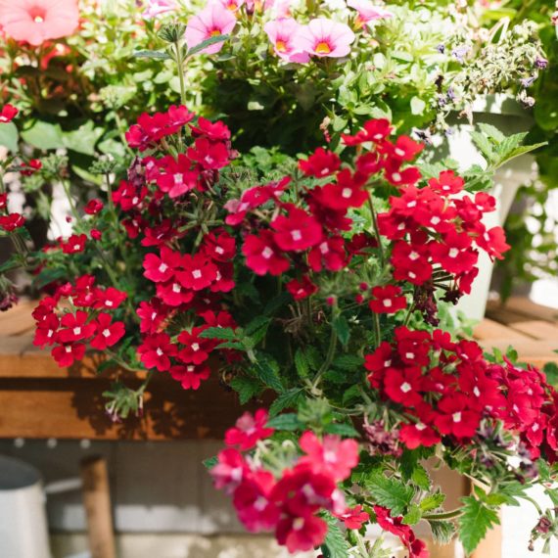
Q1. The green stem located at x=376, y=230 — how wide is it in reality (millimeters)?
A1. 3 millimetres

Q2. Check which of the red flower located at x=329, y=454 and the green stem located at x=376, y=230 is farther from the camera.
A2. The green stem

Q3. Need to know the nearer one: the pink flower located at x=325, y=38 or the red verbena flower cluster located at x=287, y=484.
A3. The red verbena flower cluster

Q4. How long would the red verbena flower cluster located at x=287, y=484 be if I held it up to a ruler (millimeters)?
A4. 69 millimetres

